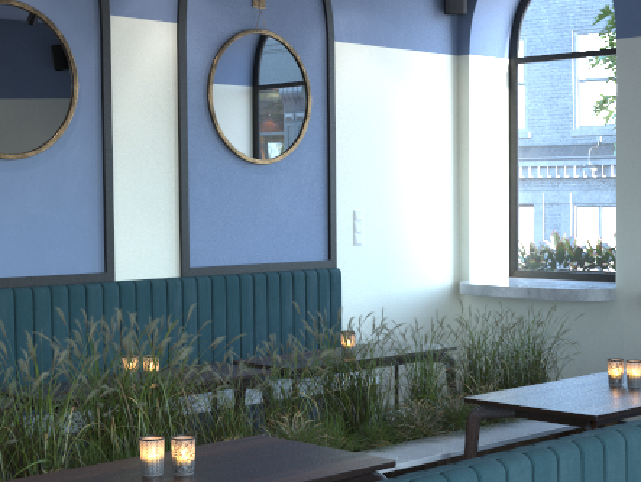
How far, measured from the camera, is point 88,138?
7.40 metres

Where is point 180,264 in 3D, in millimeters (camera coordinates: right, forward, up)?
(-848, 7851, -141)

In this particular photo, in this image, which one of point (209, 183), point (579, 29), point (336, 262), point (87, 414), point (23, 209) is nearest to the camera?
point (87, 414)

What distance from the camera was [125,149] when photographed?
757 centimetres

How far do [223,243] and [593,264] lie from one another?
114 inches

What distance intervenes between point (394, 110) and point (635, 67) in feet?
5.65

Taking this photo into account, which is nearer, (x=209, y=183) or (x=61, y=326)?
(x=61, y=326)

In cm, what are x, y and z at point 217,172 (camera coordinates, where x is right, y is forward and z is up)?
(-64, 804, 42)

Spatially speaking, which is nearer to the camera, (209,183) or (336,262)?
(209,183)

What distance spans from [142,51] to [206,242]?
48.1 inches

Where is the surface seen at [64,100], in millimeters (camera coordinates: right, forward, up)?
(-1423, 7270, 781)

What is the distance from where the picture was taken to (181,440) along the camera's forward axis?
405 cm

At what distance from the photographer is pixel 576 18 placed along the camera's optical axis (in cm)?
938

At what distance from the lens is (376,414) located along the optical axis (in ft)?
19.9

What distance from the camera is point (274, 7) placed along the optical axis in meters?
8.33

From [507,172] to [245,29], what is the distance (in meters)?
2.67

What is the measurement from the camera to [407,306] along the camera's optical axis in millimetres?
9248

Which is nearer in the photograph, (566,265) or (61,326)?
(61,326)

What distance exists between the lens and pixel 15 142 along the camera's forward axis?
7068 mm

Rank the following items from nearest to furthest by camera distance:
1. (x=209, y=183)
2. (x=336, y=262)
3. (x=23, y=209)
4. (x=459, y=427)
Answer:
(x=459, y=427)
(x=23, y=209)
(x=209, y=183)
(x=336, y=262)

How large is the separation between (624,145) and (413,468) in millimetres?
3696

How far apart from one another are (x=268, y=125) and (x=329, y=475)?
453 cm

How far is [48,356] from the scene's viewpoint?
715 cm
